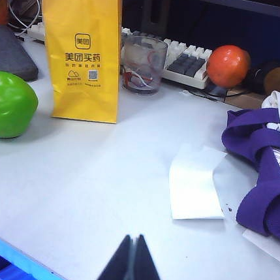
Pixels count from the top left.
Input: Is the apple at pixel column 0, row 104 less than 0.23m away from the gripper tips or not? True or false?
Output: false
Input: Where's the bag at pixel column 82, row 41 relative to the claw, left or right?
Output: To bring the tool in line with the bag at pixel column 82, row 41, nudge it left.
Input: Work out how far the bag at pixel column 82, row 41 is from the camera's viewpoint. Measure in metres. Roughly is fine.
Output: The distance from the camera to the bag at pixel column 82, row 41 is 0.38m.
